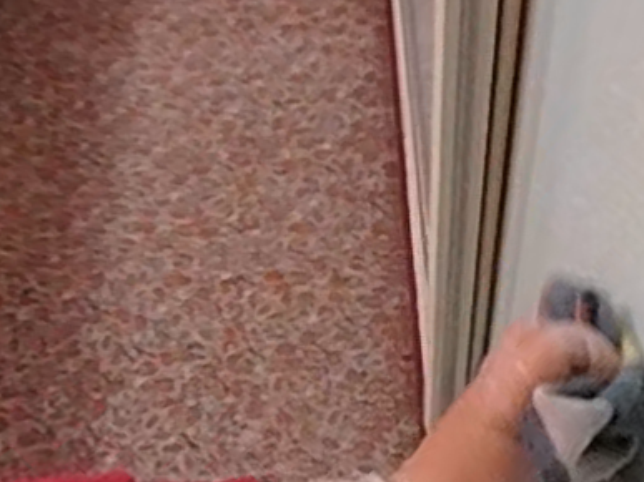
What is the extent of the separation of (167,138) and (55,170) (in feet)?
0.533

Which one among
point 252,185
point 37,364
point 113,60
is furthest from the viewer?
point 113,60

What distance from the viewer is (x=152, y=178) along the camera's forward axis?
1511mm

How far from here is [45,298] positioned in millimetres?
1376

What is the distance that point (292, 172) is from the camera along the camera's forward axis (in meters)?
1.495

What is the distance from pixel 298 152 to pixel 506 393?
1.121 meters

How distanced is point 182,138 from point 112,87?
14.9cm

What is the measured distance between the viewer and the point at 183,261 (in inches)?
55.69

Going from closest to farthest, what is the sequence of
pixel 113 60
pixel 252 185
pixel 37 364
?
pixel 37 364, pixel 252 185, pixel 113 60

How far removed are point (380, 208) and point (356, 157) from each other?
3.49 inches

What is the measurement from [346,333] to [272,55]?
1.698 feet

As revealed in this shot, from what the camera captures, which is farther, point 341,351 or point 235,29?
point 235,29

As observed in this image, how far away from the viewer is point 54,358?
132.6 centimetres

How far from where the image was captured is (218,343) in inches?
53.01

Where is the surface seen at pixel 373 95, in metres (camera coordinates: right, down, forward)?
(0.076, -0.214, 1.563)

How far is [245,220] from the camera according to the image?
4.755 feet

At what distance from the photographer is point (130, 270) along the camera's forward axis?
55.57 inches

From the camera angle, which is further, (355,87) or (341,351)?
(355,87)

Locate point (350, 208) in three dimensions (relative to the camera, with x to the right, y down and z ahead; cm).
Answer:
(3.9, -4.5, 146.2)

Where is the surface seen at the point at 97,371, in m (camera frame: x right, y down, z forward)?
(-0.276, 0.161, 1.319)

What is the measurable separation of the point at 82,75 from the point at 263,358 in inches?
22.95

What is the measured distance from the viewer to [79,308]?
1.366 m

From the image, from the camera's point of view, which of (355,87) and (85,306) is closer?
(85,306)
